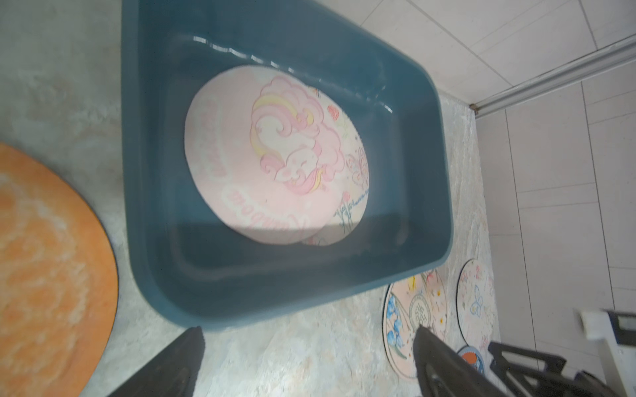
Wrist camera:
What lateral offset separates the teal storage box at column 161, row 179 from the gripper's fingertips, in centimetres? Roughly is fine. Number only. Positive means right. -12
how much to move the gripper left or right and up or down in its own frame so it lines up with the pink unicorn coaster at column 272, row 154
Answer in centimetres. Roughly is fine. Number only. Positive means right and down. (-4, -3)
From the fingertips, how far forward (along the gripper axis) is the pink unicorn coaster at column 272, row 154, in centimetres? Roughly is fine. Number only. 16
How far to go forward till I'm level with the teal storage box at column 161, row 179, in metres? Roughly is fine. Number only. 0.11
